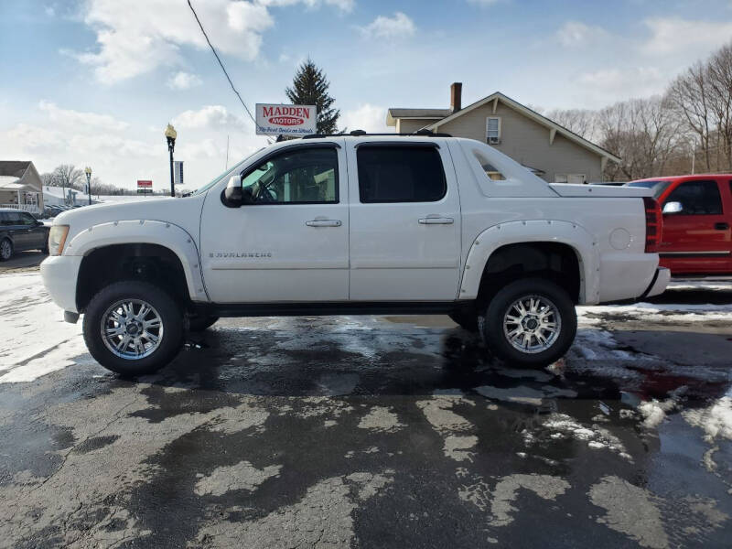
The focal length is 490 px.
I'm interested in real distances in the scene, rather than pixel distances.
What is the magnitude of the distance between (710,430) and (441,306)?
7.09 feet

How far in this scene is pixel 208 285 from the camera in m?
4.28

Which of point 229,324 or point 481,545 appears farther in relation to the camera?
point 229,324

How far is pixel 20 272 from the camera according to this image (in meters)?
12.3

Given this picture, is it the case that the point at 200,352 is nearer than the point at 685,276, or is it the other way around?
the point at 200,352

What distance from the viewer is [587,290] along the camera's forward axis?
172 inches

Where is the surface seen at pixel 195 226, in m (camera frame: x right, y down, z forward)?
(-1.48, -0.42, 4.23)

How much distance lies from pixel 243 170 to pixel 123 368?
2.05 metres

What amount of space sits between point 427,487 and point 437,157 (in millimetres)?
2901

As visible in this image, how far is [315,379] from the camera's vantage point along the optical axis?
171 inches

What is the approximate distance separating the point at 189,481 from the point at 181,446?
45cm

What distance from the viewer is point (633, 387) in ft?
13.4

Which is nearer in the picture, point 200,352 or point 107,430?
point 107,430

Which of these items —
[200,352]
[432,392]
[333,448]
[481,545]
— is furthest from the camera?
[200,352]

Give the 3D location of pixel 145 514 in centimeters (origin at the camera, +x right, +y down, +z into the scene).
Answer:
(-109, 119, 241)

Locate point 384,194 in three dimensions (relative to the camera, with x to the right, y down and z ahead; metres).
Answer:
(0.17, -0.72, 4.36)

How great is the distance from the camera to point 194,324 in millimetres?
5824

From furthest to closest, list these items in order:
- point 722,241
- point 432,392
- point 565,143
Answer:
point 565,143 → point 722,241 → point 432,392

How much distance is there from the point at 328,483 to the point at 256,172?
2.83 meters

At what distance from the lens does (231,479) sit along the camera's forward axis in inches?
107

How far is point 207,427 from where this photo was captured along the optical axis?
11.1ft

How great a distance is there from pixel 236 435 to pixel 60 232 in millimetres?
2494

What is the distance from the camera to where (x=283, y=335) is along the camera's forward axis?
5945 millimetres
